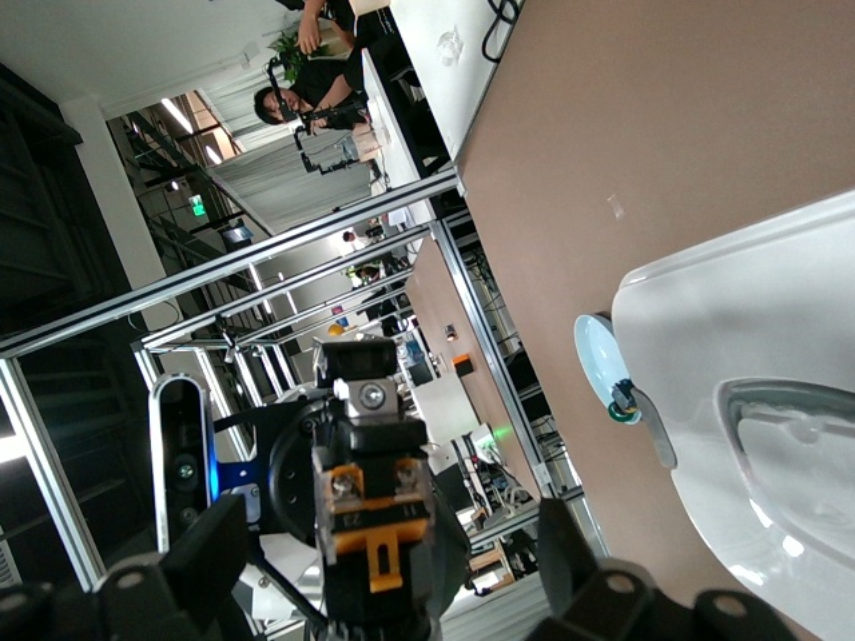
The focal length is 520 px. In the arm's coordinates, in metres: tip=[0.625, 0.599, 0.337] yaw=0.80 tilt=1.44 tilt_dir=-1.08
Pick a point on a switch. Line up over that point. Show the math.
Switch: pixel (376, 516)
Spot straight below the gripper: (396, 510)
Error right in the picture ≈ -0.002 m
Error up in the picture ≈ 0.005 m
Picture right, in the arm's axes = (cos(yaw), sin(yaw)) = (cos(0.80), sin(0.80)) = (0.697, 0.717)
Picture up, in the arm's axes = (-sin(yaw), cos(yaw)) = (-0.717, 0.697)
Move = error right · picture right + error up · picture up = -0.002 · (0.697, 0.717) + 0.005 · (-0.717, 0.697) = (-0.005, 0.002) m
Target = tip + move = (0.625, 0.599) + (-0.005, 0.002) = (0.620, 0.601) m
Length of the move = √((-0.005)² + 0.002²) = 0.005 m
Lined up before moving (within 0.02 m)? 0.005 < 0.02, so yes
